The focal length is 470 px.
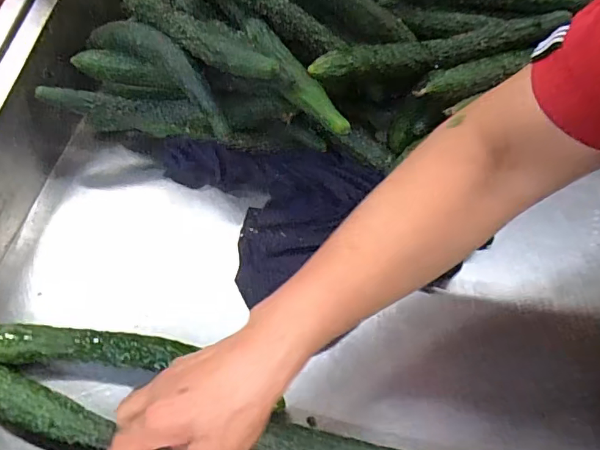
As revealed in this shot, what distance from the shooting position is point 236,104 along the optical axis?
511 millimetres

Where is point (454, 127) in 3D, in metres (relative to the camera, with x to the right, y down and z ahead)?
(0.097, -0.065, 0.316)

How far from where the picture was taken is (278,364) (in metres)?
0.29

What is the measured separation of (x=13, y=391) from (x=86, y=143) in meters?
0.30

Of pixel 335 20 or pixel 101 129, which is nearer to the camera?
pixel 335 20

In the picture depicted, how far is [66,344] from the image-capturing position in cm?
40.9

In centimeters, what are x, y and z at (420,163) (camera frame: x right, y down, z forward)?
(7.6, -4.1, 31.7)

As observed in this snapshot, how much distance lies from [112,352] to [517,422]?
0.34 m

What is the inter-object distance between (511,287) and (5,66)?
1.887 ft

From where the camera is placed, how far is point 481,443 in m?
0.42

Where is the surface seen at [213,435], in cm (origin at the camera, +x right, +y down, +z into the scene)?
(-5.3, 12.3, 29.1)

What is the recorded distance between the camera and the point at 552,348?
47.4 cm

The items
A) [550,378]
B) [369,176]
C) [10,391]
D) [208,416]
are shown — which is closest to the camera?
[208,416]

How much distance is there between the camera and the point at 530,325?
1.592 feet

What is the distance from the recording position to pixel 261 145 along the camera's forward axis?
1.735 ft

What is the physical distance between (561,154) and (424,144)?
0.08m

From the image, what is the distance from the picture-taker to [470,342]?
475mm

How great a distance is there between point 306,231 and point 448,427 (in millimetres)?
213

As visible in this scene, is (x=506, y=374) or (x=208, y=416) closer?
(x=208, y=416)

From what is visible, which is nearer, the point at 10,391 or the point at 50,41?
the point at 10,391

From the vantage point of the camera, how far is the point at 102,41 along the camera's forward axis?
506 mm

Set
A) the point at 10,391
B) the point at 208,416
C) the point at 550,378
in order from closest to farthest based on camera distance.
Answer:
1. the point at 208,416
2. the point at 10,391
3. the point at 550,378

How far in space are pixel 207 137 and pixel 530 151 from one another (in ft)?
1.12
